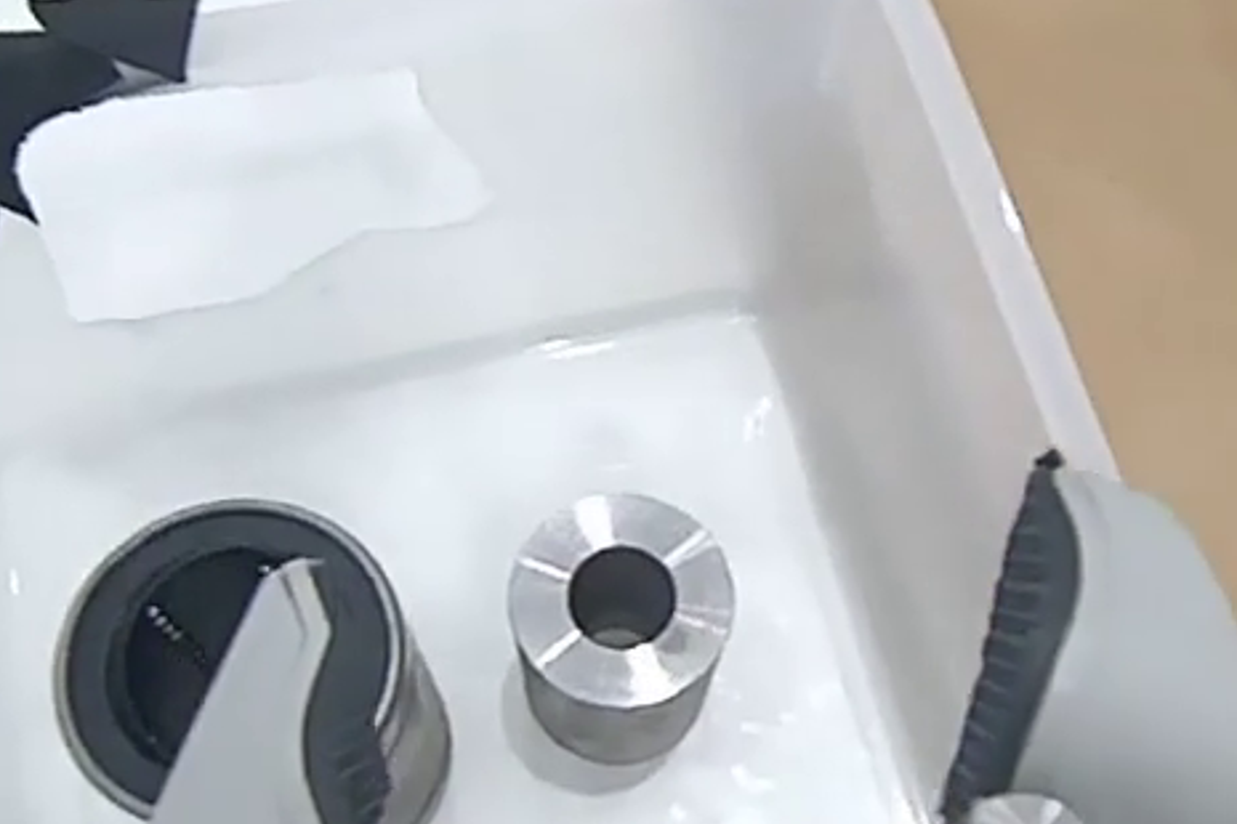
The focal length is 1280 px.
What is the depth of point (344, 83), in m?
0.205
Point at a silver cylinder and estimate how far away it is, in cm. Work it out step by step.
Position in the image: (621, 586)
Edge pixels: (512, 628), (732, 628)
Size in the image = 732 - 512 = 220 px
True size ≈ 3.7 cm
Depth = focal length * true size / size in the image = 1280 * 3.7 / 220 = 21.5 cm
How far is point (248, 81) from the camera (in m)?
0.199
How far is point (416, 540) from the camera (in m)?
0.270
